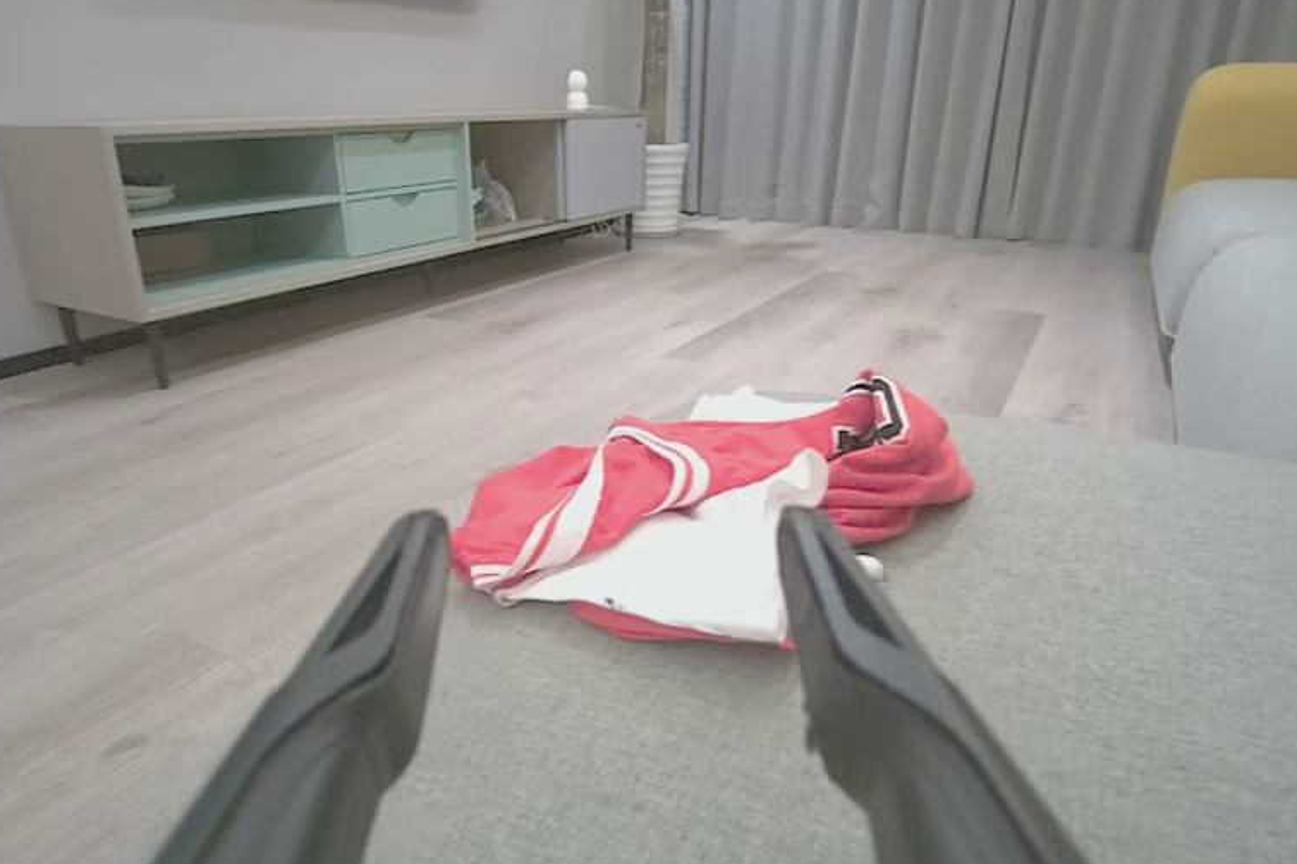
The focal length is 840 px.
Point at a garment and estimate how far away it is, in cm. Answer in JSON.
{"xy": [619, 528], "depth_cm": 34.7}
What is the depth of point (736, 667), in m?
0.294
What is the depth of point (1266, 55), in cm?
284.4
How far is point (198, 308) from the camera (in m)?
1.696
